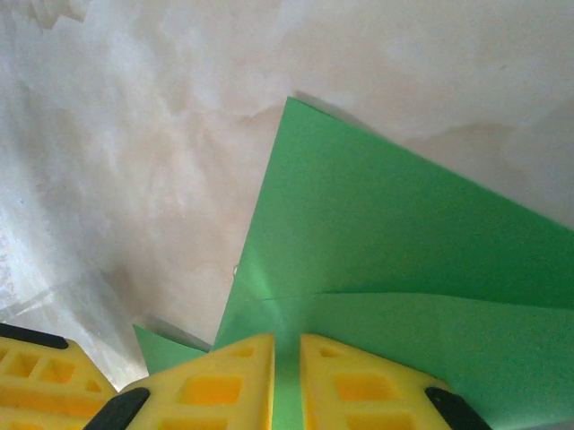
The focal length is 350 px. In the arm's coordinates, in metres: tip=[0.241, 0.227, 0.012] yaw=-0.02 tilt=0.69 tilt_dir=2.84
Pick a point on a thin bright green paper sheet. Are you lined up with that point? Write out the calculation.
Thin bright green paper sheet: pixel (360, 217)
Going straight down, the gripper lands at: (292, 349)
Offset right in the picture ≈ 0.017 m
Offset up in the picture ≈ 0.040 m
Picture right, in the arm's axes = (cos(yaw), sin(yaw)) = (cos(-0.02), sin(-0.02)) = (1.000, -0.020)
Picture up, in the arm's axes = (-sin(yaw), cos(yaw)) = (0.020, 1.000)
Move = offset right × picture right + offset up × picture up = 0.017 × (1.000, -0.020) + 0.040 × (0.020, 1.000) = (0.018, 0.040) m
Goal = tip + move = (0.241, 0.227) + (0.018, 0.040) = (0.259, 0.267) m
Distance to move = √(0.018² + 0.040²) = 0.044 m
Lined up (within 0.02 m)? 0.044 ≥ 0.02, so no
